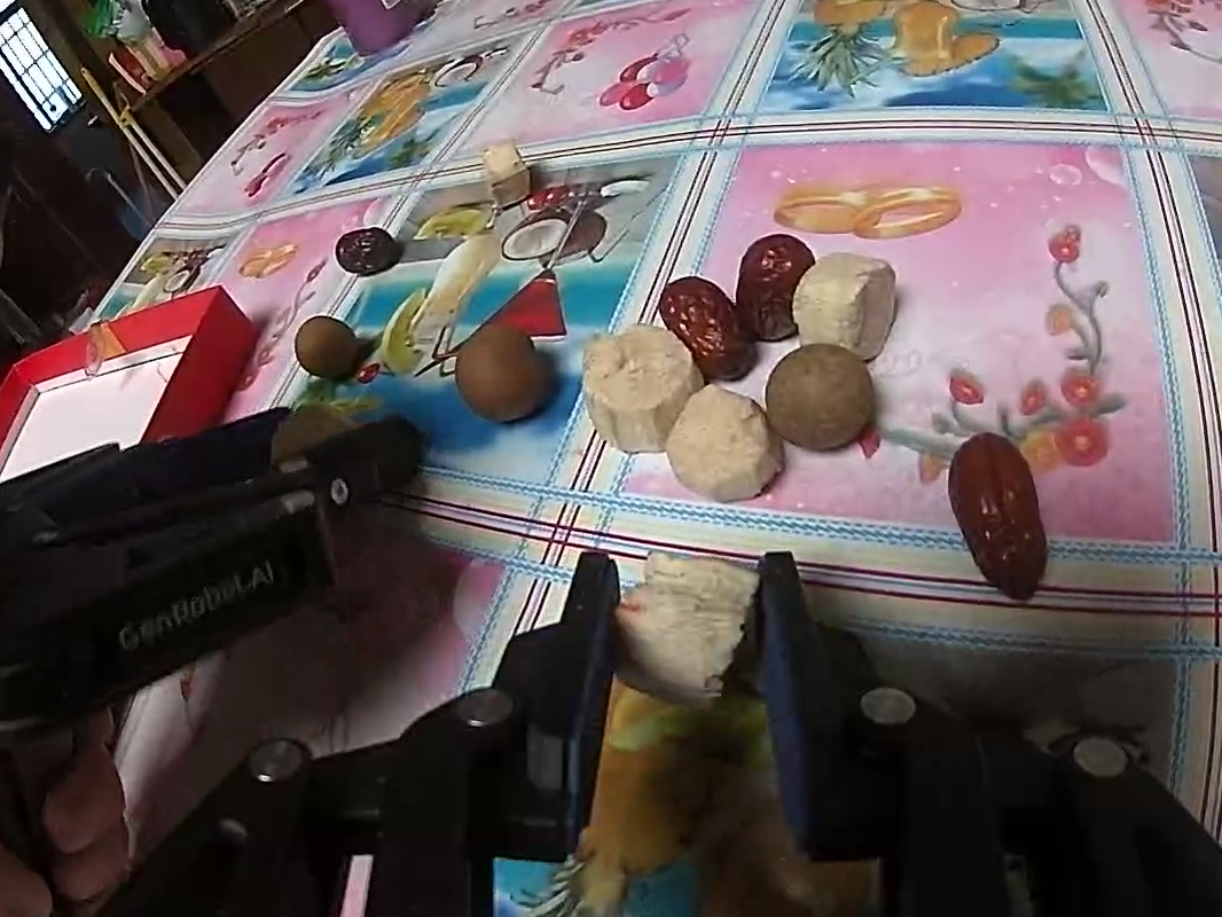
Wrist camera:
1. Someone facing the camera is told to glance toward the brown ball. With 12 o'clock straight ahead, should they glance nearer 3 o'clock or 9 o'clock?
9 o'clock
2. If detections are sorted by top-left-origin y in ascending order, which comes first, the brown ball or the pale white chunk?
The brown ball
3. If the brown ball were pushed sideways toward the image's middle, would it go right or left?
Left
